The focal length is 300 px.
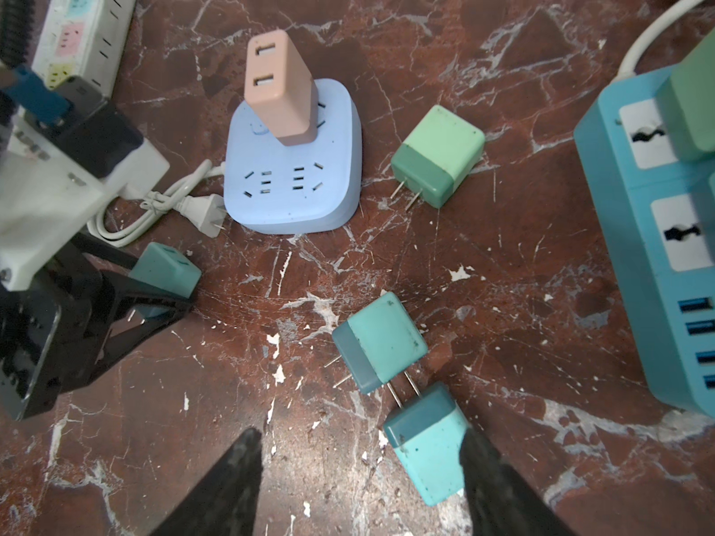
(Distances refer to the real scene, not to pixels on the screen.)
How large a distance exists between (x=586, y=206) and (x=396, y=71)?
160 millimetres

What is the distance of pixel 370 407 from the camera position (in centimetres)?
19.9

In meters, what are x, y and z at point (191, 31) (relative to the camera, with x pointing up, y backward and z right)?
(0.219, -0.300, -0.164)

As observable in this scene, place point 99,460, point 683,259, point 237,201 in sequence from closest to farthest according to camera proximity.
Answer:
point 683,259 → point 237,201 → point 99,460

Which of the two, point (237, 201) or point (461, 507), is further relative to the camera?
point (237, 201)

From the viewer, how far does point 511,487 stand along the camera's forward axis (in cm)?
6.8

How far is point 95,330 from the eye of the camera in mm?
166

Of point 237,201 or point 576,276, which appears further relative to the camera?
point 237,201

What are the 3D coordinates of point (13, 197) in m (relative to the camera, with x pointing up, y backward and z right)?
(0.031, -0.142, -0.162)

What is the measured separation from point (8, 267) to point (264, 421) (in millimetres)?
160

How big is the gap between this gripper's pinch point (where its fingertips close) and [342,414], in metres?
0.117

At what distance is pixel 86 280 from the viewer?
0.163m

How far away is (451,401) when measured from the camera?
0.165 m

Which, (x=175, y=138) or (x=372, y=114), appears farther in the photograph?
(x=175, y=138)

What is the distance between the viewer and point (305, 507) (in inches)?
7.86

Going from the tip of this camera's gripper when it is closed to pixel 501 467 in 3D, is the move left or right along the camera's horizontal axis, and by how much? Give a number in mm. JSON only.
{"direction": "right", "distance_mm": 37}

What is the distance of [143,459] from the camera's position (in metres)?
0.239

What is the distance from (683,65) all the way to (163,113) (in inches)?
14.66

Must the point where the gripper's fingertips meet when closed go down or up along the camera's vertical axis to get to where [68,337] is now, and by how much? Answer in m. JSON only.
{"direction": "up", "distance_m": 0.019}

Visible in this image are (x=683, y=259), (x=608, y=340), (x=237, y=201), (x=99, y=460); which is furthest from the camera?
(x=99, y=460)

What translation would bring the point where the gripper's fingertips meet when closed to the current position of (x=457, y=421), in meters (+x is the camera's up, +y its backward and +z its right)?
(-0.025, -0.066, 0.054)

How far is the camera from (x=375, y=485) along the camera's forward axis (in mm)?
190

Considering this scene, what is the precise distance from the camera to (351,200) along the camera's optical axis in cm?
20.5

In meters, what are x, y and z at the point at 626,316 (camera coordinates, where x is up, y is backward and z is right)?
(-0.026, -0.170, 0.151)

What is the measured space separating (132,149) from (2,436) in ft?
1.081

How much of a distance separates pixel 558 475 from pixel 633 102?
191mm

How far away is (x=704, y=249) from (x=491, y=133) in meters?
0.123
